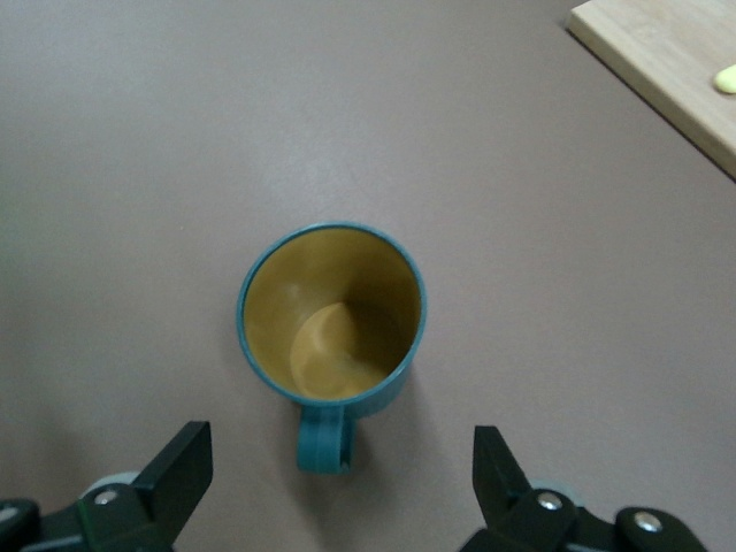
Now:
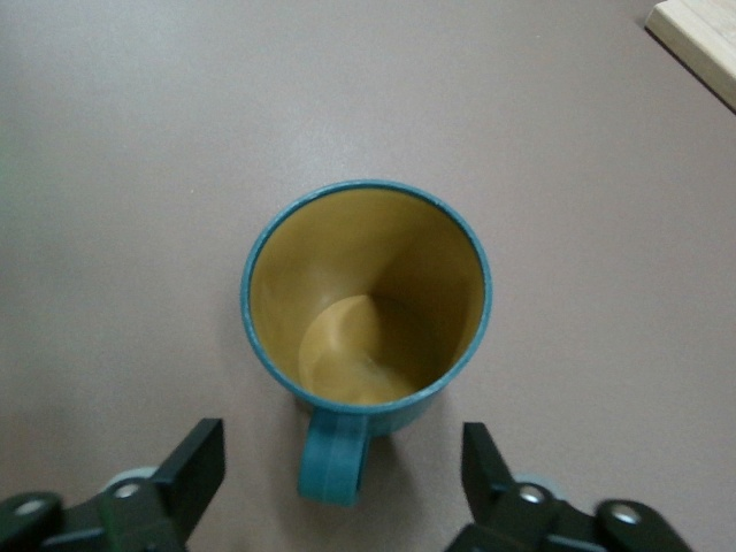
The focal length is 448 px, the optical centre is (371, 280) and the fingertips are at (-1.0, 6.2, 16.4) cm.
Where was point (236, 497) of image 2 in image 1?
[252, 480]
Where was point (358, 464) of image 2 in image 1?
[340, 443]
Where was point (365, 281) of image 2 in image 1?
[338, 292]
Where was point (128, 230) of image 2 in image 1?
[127, 270]
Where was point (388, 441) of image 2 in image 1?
[371, 421]
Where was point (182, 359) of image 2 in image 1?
[192, 375]
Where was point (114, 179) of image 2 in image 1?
[109, 225]
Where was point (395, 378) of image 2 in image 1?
[371, 370]
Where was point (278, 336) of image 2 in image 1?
[270, 350]
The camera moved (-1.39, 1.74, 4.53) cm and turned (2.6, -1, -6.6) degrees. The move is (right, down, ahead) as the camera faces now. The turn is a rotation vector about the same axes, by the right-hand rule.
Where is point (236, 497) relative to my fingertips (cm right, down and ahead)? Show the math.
Same point in image 1: (252, 480)
Lens distortion: small
Corrected for the turn = (252, 480) rotated by (-2.6, 1, 6.6) degrees = (234, 489)
Disparity in y = 489 - 497 = -8 px, too small to triangulate
Estimated depth ≈ 20.5 cm
Right of the camera = (x - centre x) · depth / focal length = (236 - 371) · 20.5 / 448 = -6.2 cm
Down from the camera = (y - centre y) · depth / focal length = (497 - 280) · 20.5 / 448 = 9.9 cm
From the fingertips = (right, down, depth) - fingertips = (-6.2, 9.9, 20.5) - (-1.0, 6.2, 16.4) = (-5.2, 3.7, 4.1) cm
Between the fingers? no
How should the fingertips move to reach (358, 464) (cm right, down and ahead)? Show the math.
Same point in image 1: (340, 443)
Lens distortion: small
Corrected for the turn = (340, 443) rotated by (-2.6, 1, 6.6) degrees = (327, 462)
Disparity in x = 327 - 358 = -31 px
Pixels from centre = 327 - 371 = -44 px
Depth = (focal length · move right - pixels from centre · move ahead) / disparity = (448 · (-1.39) - (-44) · 4.53) / (-31) = (-622.72 - (-199.32)) / (-31) = -423.4 / (-31) = 13.7 cm
Right of the camera = (x - centre x) · depth / focal length = (358 - 371) · 13.7 / 448 = -0.4 cm
Down from the camera = (y - centre y) · depth / focal length = (464 - 280) · 13.7 / 448 = 5.6 cm
From the fingertips = (right, down, depth) - fingertips = (-0.4, 5.6, 13.7) - (-1.0, 6.2, 16.4) = (0.6, -0.6, -2.7) cm
Between the fingers? maybe
